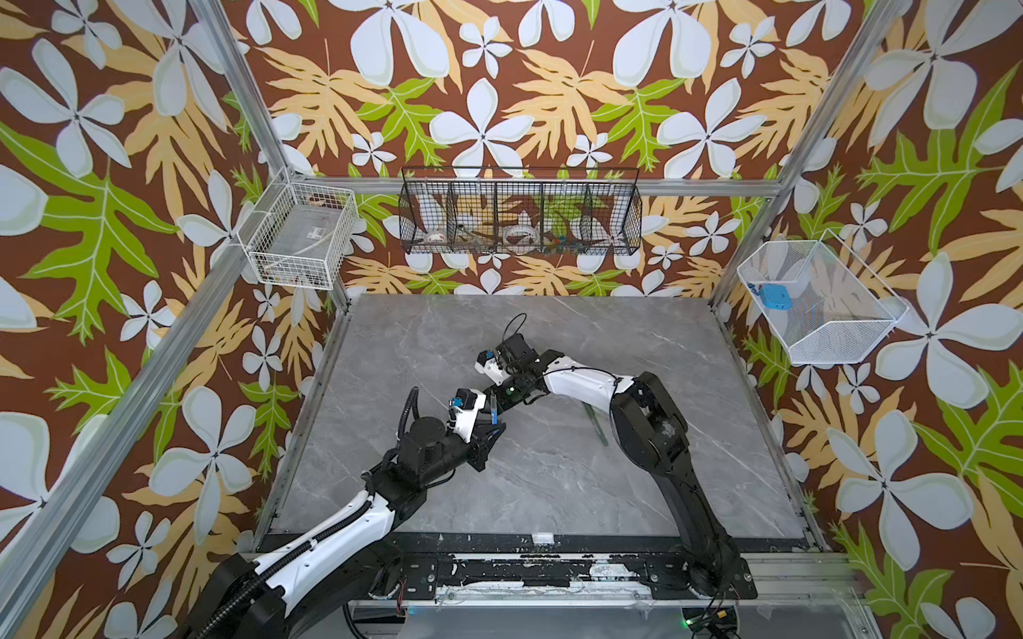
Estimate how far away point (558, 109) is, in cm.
82.8
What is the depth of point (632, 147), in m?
0.893
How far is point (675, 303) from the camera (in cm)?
123.8
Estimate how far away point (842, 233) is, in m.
0.790
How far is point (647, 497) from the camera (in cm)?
85.7
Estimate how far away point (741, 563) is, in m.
0.768
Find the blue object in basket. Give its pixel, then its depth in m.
(774, 295), 0.875 m
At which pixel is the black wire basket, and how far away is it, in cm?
(550, 212), 99.5 cm
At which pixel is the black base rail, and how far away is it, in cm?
(435, 566), 76.4 cm
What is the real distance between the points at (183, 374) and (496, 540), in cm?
65.1
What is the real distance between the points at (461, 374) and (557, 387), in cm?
39.3
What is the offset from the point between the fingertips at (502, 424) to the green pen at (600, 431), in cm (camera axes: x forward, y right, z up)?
15.8, 23.4, -5.0
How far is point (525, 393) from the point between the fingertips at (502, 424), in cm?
10.3
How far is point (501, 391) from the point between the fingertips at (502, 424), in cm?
11.8
